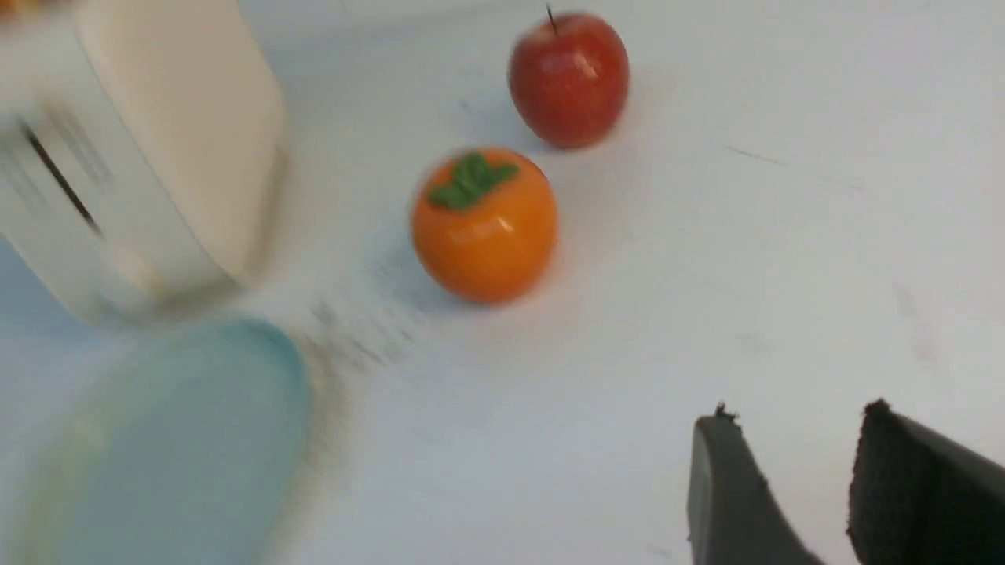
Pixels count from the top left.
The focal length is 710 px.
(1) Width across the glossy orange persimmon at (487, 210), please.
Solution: 7.8 cm
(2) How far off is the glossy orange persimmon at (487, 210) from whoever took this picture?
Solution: 35.9 cm
